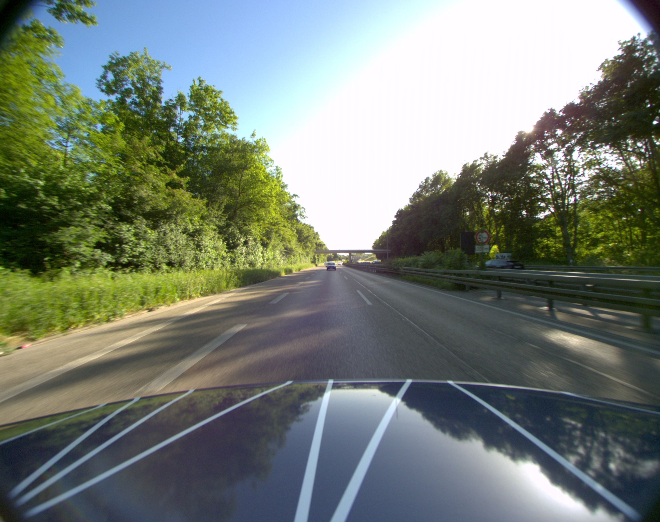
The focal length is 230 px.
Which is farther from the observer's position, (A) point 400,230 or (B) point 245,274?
(A) point 400,230

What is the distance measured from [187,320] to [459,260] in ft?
38.9

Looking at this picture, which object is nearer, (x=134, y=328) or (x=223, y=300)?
(x=134, y=328)

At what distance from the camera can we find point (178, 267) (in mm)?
14112

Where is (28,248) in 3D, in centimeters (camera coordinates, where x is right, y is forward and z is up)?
(-1295, 989, 64)

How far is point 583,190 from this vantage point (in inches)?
1049

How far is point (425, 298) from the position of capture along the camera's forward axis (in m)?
10.2

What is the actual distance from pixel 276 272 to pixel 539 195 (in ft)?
122

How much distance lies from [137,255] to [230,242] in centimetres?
1087

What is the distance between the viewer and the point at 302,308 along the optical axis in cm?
842

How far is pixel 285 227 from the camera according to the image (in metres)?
31.9

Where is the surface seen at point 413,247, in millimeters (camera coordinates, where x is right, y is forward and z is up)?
(23703, 66437, 4609)

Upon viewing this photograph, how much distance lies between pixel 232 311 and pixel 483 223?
4240 centimetres

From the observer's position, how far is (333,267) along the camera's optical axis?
42930 millimetres

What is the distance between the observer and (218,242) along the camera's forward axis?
66.0ft

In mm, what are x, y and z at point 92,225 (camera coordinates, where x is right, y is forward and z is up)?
(-10014, 9724, 1579)

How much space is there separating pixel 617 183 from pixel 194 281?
136 ft

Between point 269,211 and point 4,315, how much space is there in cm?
2749

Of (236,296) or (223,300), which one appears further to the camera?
(236,296)

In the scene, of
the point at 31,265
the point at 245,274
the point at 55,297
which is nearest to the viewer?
the point at 55,297

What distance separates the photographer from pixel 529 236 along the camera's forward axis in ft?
101

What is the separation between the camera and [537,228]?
35.9 meters

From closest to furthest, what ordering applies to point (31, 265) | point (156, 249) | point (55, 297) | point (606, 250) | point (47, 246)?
point (55, 297)
point (31, 265)
point (47, 246)
point (156, 249)
point (606, 250)
